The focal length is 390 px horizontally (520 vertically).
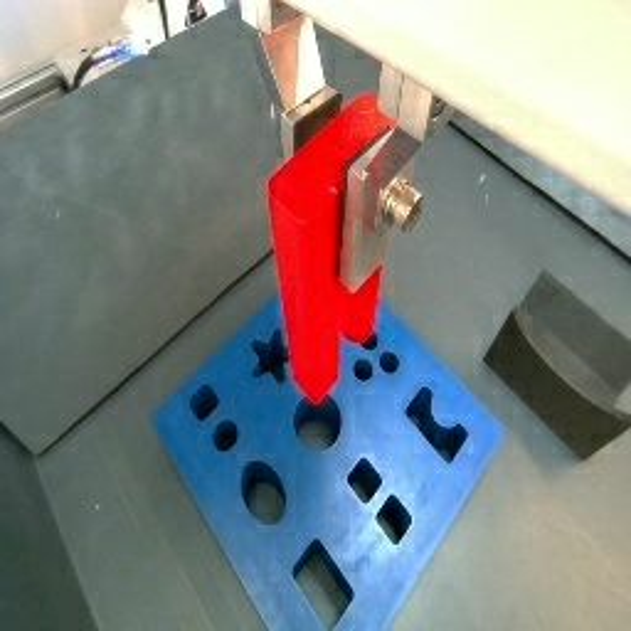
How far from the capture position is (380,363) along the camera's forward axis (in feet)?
1.264

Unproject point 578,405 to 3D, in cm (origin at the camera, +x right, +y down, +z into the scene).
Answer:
(25.7, 6.2, 36.3)

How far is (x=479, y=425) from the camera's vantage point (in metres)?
0.347

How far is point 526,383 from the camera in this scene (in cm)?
39.8

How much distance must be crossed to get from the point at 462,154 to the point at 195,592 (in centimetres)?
55.2

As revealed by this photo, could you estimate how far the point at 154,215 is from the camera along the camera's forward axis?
1.351 ft

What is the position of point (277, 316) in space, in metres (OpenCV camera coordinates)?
(-0.031, -0.001, 0.396)

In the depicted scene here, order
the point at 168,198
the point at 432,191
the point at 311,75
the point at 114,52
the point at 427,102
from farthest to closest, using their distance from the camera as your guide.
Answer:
the point at 114,52 > the point at 432,191 > the point at 168,198 > the point at 311,75 > the point at 427,102

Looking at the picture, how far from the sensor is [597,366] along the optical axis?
1.381 feet

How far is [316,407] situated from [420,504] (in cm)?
11.6

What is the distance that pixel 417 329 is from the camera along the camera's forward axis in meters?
0.449

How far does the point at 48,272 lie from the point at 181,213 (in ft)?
0.445

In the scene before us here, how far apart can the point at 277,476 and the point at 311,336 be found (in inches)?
7.76

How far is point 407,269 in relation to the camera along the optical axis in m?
0.486

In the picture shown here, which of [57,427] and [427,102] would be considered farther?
[57,427]

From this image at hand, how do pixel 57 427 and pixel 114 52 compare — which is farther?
pixel 114 52

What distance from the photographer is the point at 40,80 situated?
67.2 centimetres

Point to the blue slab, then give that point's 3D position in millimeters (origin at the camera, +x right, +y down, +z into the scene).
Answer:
[333, 457], at (22, 90, 335)
